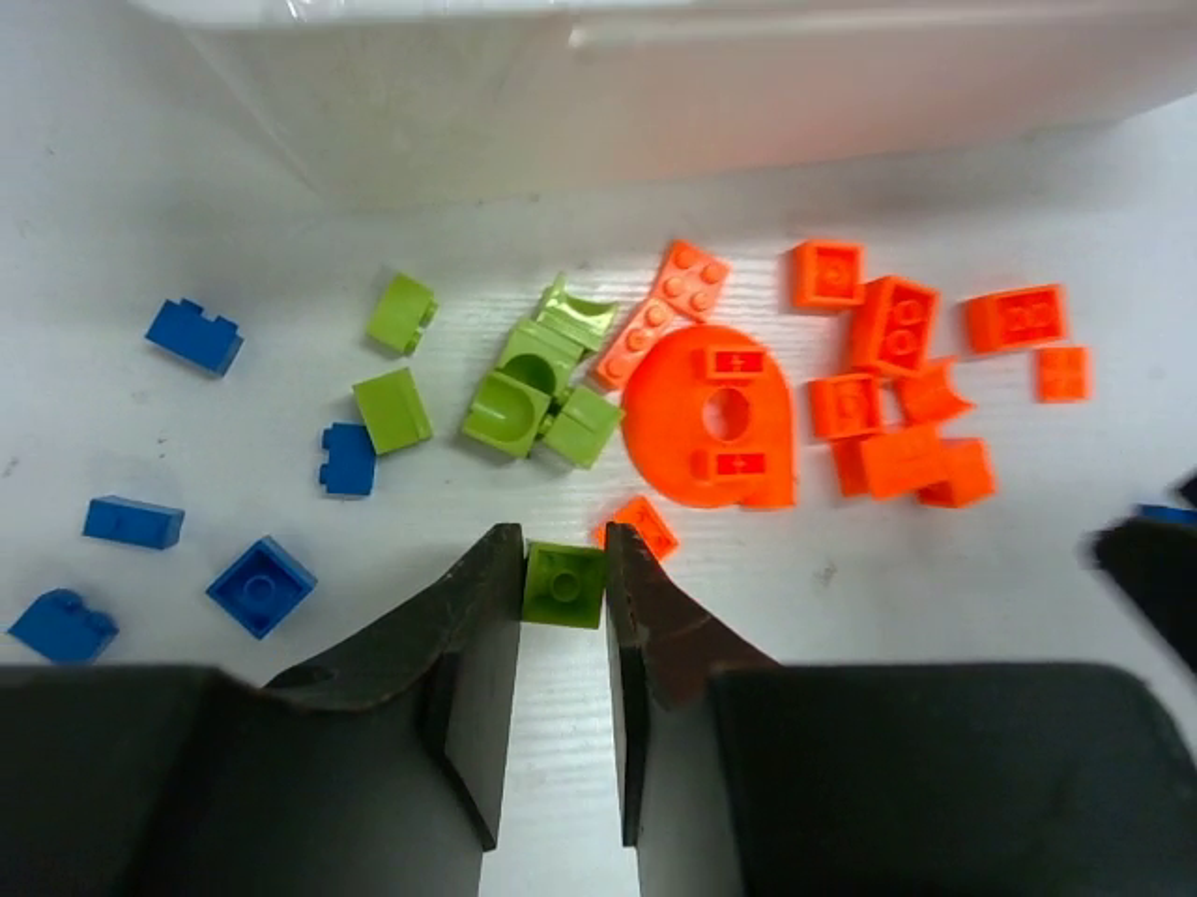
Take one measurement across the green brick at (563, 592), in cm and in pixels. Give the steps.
Actual size ≈ 1.6 cm
Endpoints: (560, 625), (569, 547)
Size in the image = sqrt((569 - 560)^2 + (625 - 547)^2) = 79 px
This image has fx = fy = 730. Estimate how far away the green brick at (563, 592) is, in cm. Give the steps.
Distance from the camera = focal length * actual size / size in the image = 730 * 1.6 / 79 = 14.8 cm
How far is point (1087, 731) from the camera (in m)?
0.032
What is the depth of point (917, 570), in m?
0.205
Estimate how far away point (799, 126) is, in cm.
15.7
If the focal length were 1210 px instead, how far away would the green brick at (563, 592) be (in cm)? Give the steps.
Distance from the camera = focal length * actual size / size in the image = 1210 * 1.6 / 79 = 24.5 cm
